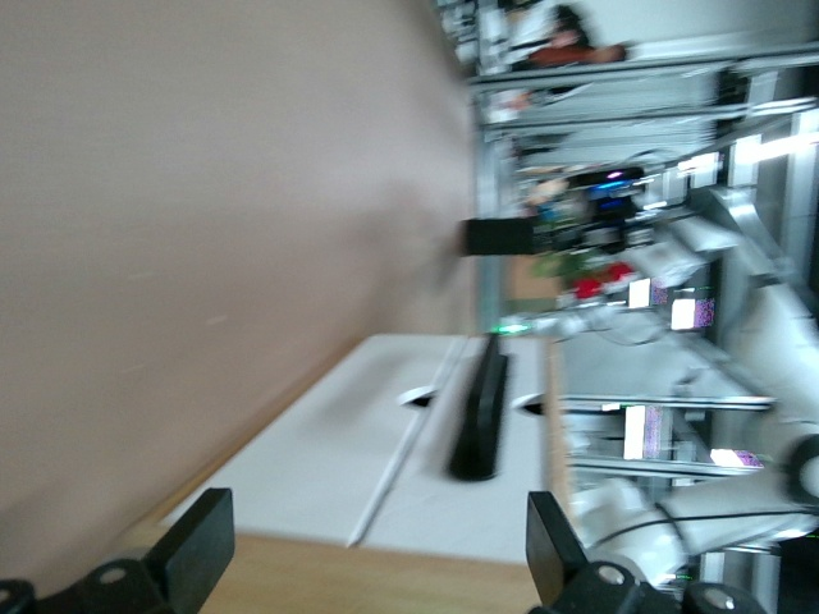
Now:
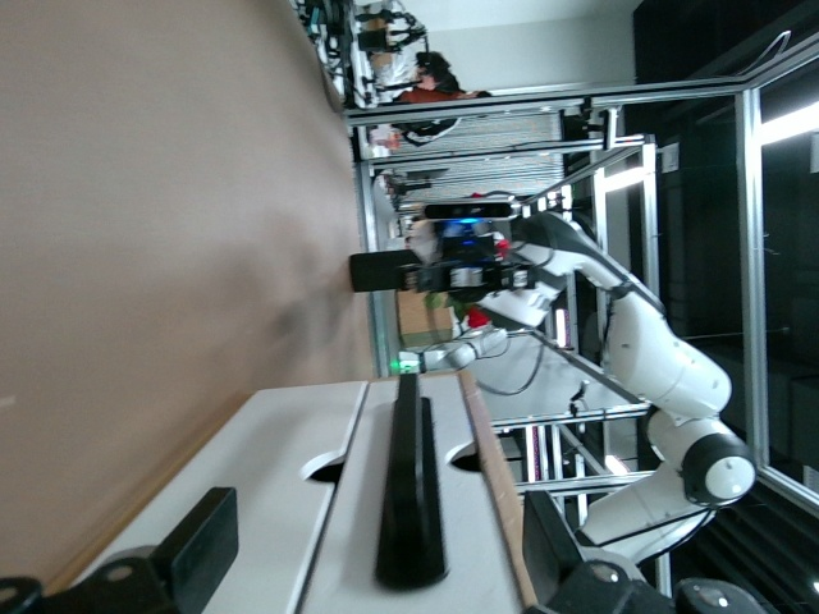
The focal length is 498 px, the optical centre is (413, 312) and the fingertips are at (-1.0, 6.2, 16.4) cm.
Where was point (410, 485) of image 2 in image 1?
[474, 414]
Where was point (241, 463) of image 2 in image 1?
[355, 386]
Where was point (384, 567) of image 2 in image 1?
[453, 465]
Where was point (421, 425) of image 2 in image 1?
[497, 374]
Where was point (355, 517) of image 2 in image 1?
[438, 432]
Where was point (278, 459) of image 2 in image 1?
[382, 387]
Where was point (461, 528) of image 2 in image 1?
[516, 450]
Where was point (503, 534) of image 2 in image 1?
[547, 457]
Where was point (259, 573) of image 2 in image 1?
[362, 456]
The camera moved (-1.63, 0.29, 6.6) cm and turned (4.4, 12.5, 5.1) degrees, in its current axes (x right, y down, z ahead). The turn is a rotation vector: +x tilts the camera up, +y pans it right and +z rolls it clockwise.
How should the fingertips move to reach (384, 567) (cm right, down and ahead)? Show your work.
Match in image 1: (453, 465)
Lens distortion: small
Corrected for the turn = (453, 465) rotated by (-4.4, -12.5, -5.1) degrees = (359, 509)
Shift in y = 509 - 567 = -58 px
Pixels from centre = 509 - 312 = 197 px
Depth = (focal length * move down - pixels from centre * move ahead) / shift = (498 * 0.29 - 197 * 6.6) / (-58) = (144.42 - 1300.2) / (-58) = -1155.78 / (-58) = 19.9 cm
Right of the camera = (x - centre x) * depth / focal length = (384 - 413) * 19.9 / 498 = -1.2 cm
Down from the camera = (y - centre y) * depth / focal length = (567 - 312) * 19.9 / 498 = 10.2 cm
Offset = (right, down, depth) - fingertips = (-1.2, 10.2, 19.9) - (-1.0, 6.2, 16.4) = (-0.2, 4.0, 3.5) cm
Between the fingers? no
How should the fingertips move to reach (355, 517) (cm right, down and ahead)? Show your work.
Match in image 1: (438, 432)
Lens distortion: small
Corrected for the turn = (438, 432) rotated by (-4.4, -12.5, -5.1) degrees = (341, 477)
Shift in y = 477 - 517 = -40 px
Pixels from centre = 477 - 312 = 165 px
Depth = (focal length * move down - pixels from centre * move ahead) / shift = (498 * 0.29 - 165 * 6.6) / (-40) = (144.42 - 1089) / (-40) = -944.58 / (-40) = 23.6 cm
Right of the camera = (x - centre x) * depth / focal length = (355 - 413) * 23.6 / 498 = -2.7 cm
Down from the camera = (y - centre y) * depth / focal length = (517 - 312) * 23.6 / 498 = 9.7 cm
Offset = (right, down, depth) - fingertips = (-2.7, 9.7, 23.6) - (-1.0, 6.2, 16.4) = (-1.7, 3.5, 7.2) cm
Between the fingers? no
